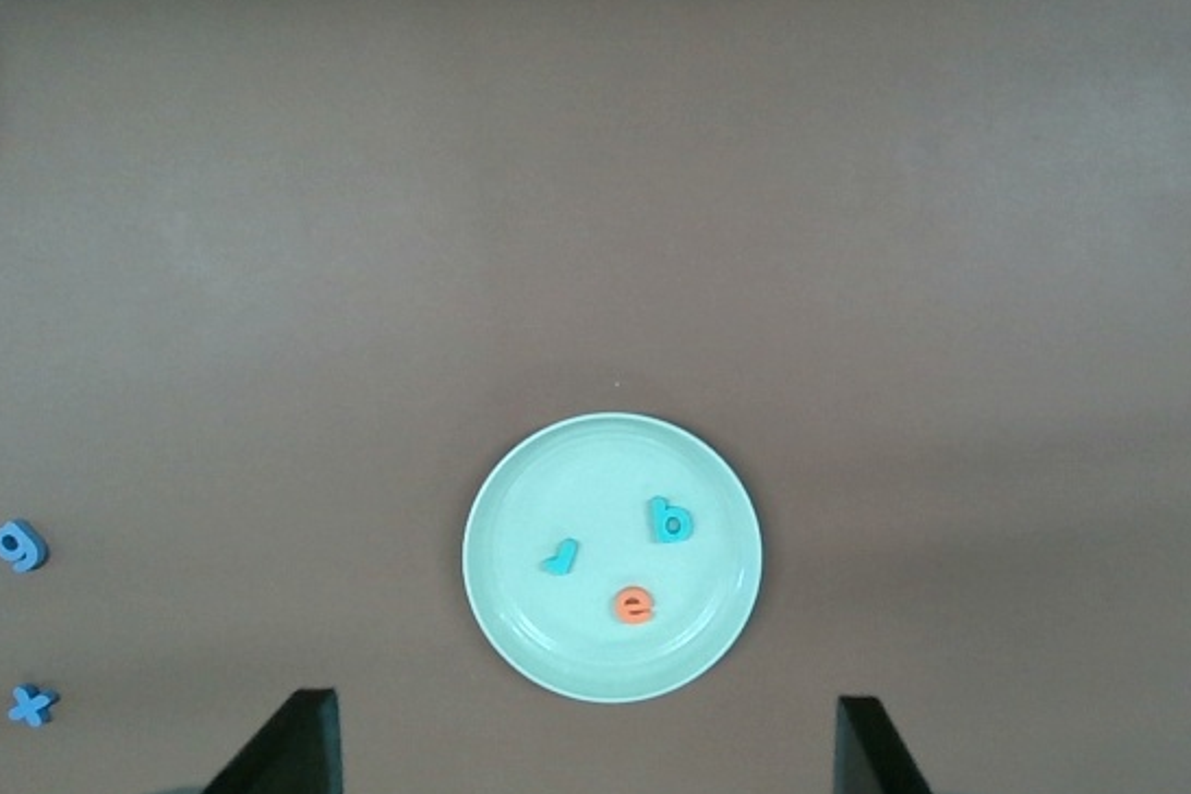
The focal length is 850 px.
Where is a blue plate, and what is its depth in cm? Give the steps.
Pixel: (614, 539)
Opposite edges: (463, 558), (760, 558)
Span in the image = 760 - 463 = 297 px
True span ≈ 19.7 cm
Depth = focal length * true span / span in the image = 850 * 19.7 / 297 = 56.4 cm
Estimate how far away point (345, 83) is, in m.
0.543
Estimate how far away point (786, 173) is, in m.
0.558
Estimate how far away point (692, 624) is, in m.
0.585
